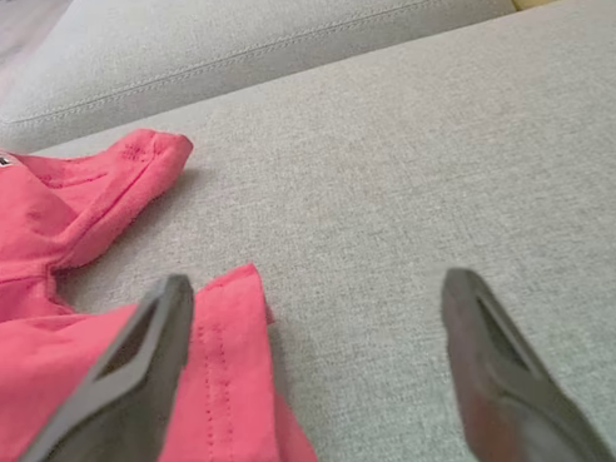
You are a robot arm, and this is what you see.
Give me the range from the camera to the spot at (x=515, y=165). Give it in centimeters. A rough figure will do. around 25cm
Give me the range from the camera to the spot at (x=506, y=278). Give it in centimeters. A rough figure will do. around 20cm
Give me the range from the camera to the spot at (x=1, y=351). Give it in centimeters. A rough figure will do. around 18cm
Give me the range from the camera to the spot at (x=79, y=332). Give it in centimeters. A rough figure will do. around 19cm
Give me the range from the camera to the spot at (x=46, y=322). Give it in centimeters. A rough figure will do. around 20cm
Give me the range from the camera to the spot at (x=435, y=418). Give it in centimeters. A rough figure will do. around 17cm
